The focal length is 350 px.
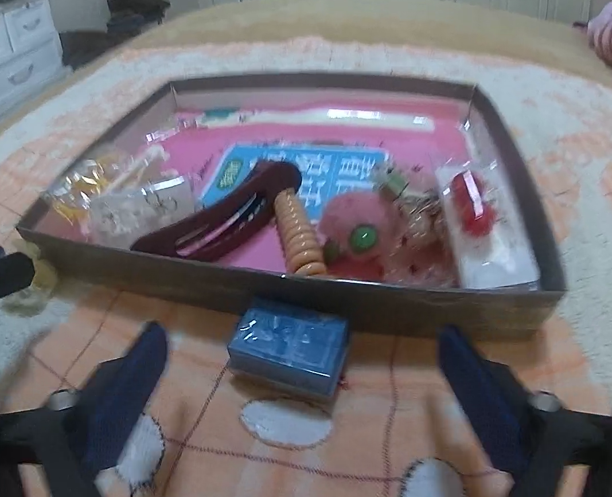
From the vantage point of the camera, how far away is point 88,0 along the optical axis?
4.823 ft

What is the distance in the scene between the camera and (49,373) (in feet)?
0.440

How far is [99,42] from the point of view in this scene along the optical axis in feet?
4.118

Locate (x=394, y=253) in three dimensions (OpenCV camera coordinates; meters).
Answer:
(0.042, 0.003, 0.163)

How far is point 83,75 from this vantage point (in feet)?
1.846

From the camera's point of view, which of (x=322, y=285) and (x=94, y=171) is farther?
(x=94, y=171)

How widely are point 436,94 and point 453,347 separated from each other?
0.253 m

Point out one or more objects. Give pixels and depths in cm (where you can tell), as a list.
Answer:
- orange coil tie (301,228)
- small blue box (288,352): 12.6 cm

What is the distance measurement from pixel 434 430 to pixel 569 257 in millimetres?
134

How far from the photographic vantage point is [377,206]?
163 millimetres

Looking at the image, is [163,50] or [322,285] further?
[163,50]

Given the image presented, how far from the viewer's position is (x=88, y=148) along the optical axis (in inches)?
9.02

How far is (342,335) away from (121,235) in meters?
0.133

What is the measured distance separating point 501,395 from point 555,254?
0.091 metres

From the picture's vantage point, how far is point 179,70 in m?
0.457

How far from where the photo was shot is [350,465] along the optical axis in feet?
0.364

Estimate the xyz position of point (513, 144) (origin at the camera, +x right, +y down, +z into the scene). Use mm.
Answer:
(134, -65, 192)

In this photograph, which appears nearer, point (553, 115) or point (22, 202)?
point (22, 202)
